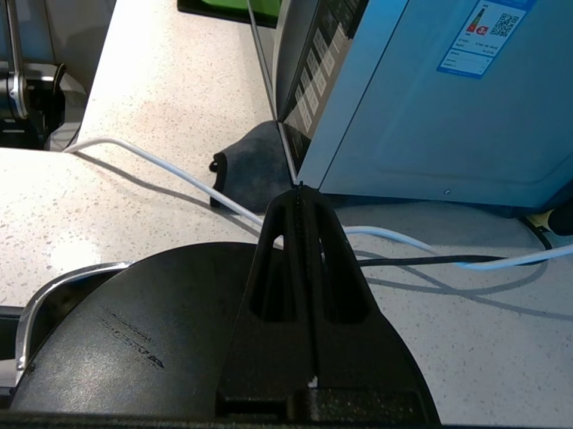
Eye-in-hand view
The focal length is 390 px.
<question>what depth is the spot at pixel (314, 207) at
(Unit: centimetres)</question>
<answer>roughly 12.0 cm</answer>
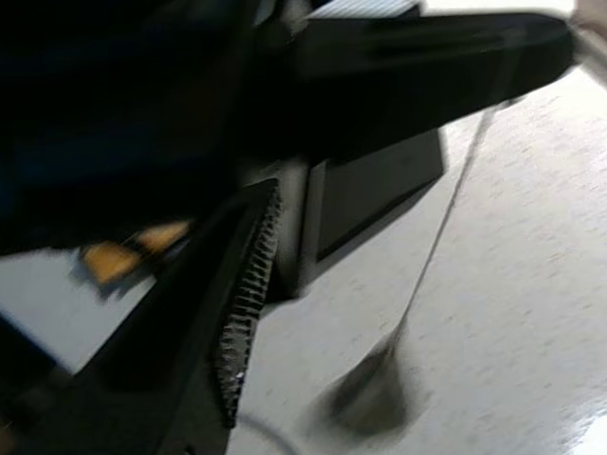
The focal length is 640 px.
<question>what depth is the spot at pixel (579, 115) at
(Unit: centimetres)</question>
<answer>roughly 50.6 cm</answer>
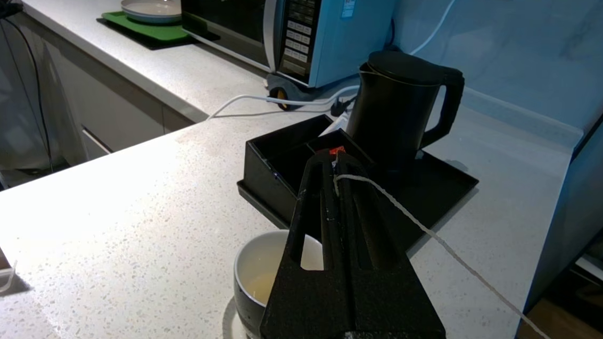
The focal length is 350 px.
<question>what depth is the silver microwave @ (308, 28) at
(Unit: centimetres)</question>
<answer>roughly 72.7 cm</answer>
